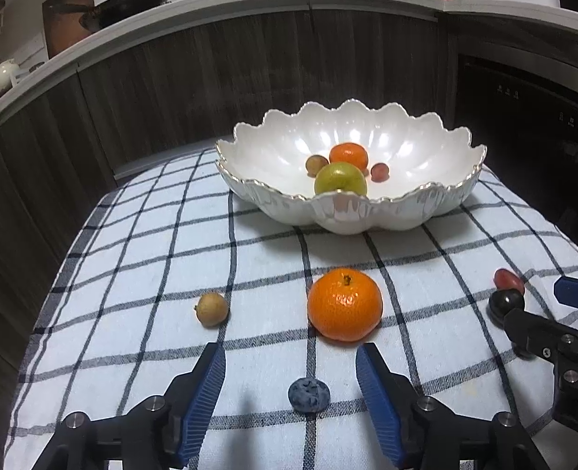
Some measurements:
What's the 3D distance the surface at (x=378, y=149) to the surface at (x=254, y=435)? 0.364 m
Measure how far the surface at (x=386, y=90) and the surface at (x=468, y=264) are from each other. 0.648 m
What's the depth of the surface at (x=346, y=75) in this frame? 0.652 m
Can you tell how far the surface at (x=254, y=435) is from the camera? 0.123 m
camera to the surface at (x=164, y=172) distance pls 0.426 m
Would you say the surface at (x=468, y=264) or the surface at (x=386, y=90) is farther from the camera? the surface at (x=386, y=90)
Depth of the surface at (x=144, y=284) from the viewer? 0.228 m
